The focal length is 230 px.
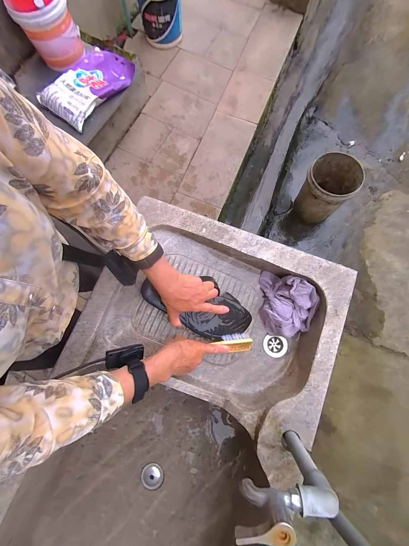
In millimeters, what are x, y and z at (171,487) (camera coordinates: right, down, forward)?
(-88, 578, 624)

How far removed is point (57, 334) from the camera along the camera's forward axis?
0.44 meters

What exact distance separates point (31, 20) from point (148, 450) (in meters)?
1.77

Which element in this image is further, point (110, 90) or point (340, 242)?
point (340, 242)

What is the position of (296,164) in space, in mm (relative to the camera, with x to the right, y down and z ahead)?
(732, -863, 1845)

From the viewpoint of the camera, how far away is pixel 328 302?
0.51 meters

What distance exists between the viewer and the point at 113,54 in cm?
120.5

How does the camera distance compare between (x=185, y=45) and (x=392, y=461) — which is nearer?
(x=392, y=461)

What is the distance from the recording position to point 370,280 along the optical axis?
1.61 m

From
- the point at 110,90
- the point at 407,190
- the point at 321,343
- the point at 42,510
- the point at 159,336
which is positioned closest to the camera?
the point at 321,343

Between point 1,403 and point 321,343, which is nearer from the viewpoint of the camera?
point 1,403

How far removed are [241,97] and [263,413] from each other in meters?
1.82

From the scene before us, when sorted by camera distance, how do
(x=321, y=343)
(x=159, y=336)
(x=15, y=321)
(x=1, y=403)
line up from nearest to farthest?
(x=15, y=321), (x=1, y=403), (x=321, y=343), (x=159, y=336)

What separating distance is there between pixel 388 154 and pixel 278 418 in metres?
2.40

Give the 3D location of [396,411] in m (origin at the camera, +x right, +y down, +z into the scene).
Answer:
(1.144, 0.822, 1.376)

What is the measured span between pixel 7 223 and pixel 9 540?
72.1 centimetres

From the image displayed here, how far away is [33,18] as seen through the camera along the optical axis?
1.02 metres

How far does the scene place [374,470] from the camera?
1.35 metres

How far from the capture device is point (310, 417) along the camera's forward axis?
18.19 inches

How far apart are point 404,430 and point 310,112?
2487mm

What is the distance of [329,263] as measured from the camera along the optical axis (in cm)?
53.6

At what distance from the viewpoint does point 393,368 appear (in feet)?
4.72

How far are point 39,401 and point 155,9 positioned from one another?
209.2cm
